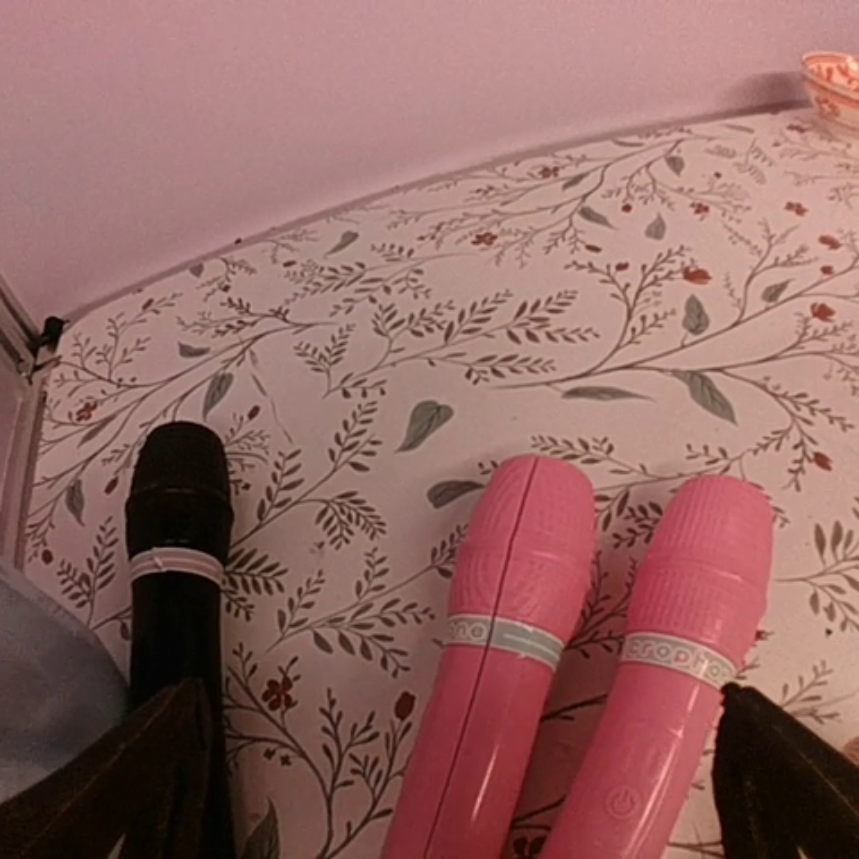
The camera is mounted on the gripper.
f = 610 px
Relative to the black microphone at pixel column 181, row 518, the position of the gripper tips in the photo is lower.
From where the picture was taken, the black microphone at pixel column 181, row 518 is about 21.1 centimetres away.
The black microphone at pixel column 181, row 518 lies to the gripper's left.
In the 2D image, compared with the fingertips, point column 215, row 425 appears higher.
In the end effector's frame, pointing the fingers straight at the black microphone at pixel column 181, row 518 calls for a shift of 10.3 centimetres left and 3.6 centimetres down.
